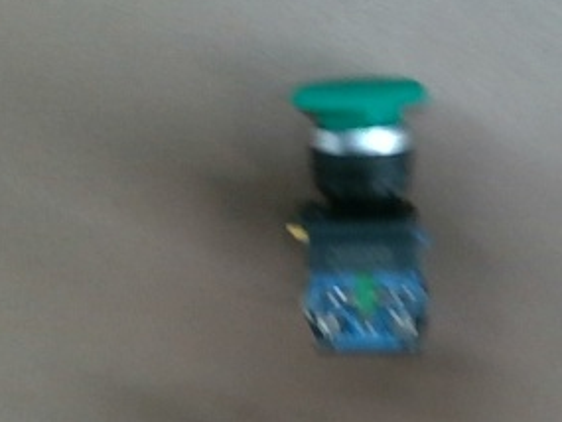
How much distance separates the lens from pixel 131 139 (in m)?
0.247

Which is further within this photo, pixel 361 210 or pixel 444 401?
pixel 444 401

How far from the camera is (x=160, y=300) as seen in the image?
0.839 ft

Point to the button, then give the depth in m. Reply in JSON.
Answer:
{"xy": [359, 215], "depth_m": 0.222}

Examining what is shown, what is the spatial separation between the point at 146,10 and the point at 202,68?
2.3 cm

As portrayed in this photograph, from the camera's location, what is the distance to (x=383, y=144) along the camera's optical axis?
212 mm

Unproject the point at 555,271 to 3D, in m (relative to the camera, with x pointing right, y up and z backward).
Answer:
(0.088, -0.019, -0.238)

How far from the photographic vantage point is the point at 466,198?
238 mm

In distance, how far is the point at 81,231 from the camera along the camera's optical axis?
10.02 inches

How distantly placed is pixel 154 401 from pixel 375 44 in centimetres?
14.0

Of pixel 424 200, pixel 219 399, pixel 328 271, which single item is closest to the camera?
pixel 328 271

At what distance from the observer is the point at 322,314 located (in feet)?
0.721

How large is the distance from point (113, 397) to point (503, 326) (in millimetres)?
135

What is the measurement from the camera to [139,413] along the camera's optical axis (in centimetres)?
26.5

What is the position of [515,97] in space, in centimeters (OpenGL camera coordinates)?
(7.1, 3.4, -23.0)

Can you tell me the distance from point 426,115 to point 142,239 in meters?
0.099

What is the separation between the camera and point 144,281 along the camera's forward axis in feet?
0.837

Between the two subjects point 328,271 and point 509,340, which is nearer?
point 328,271
